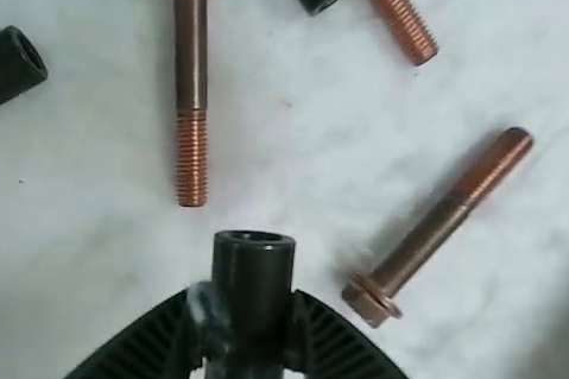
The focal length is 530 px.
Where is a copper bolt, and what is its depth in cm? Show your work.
Pixel: (370, 292)
Edges: (359, 314), (533, 140)
Size in pixels = sqrt((533 - 359)**2 + (314 - 140)**2) = 246 px
True size ~ 7.2 cm
Distance = focal length * true size / size in pixels = 530 * 7.2 / 246 = 15.5 cm
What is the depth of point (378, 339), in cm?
17.2
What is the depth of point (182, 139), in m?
0.159
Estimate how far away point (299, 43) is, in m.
0.164
